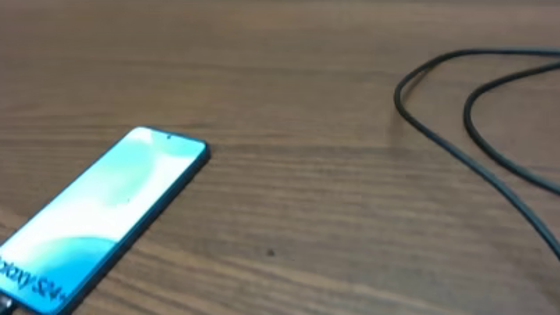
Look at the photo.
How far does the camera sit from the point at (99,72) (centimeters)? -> 46.0 centimeters
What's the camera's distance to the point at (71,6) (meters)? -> 0.622 meters
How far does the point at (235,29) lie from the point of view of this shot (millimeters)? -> 502 millimeters
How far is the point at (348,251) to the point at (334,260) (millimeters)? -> 10 millimeters
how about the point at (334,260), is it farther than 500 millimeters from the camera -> no
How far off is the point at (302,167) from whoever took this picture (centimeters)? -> 31.7 centimeters
